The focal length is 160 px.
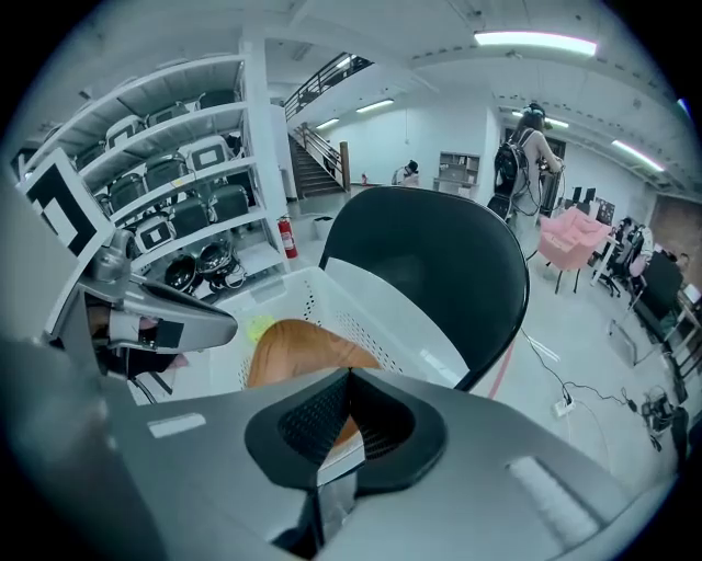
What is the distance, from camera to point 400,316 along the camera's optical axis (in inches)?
11.87

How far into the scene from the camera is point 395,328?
0.314 m

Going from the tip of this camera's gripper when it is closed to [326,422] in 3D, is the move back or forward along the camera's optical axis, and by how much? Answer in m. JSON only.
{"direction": "back", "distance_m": 0.030}

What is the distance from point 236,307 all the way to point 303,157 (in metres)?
5.434

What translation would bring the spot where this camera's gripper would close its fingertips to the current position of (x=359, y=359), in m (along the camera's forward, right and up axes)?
(0.193, 0.022, -0.088)

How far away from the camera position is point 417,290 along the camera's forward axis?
0.264m

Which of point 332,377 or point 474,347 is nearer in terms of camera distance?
point 332,377

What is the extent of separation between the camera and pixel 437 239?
0.230 metres

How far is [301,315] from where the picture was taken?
1.379ft

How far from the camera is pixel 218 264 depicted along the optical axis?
1.127m

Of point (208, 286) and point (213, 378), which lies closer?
point (213, 378)

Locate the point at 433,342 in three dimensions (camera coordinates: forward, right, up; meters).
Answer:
(0.241, 0.131, -0.090)

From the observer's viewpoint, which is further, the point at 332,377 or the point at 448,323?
the point at 448,323

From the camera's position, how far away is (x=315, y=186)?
12.101ft

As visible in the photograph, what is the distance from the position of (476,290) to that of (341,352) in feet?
0.853

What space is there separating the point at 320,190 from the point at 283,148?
131.9 cm

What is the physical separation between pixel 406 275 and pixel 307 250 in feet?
5.785

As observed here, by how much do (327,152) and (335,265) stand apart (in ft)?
16.905

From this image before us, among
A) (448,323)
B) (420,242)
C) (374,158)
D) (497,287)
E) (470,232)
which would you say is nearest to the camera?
(497,287)

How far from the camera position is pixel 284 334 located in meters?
0.306

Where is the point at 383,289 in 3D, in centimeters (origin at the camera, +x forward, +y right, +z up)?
(33.3, 6.5, -0.8)

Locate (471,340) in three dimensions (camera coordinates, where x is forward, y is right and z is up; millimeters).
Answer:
(185, 157, -71)

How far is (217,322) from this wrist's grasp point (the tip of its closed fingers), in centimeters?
10.8

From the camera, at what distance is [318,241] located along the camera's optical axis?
81.42 inches

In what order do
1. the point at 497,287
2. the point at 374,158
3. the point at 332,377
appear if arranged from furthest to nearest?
the point at 374,158 > the point at 497,287 > the point at 332,377

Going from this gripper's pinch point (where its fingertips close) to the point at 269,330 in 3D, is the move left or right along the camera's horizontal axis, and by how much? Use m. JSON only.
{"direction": "left", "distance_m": 0.147}

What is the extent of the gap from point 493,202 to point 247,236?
2443 millimetres
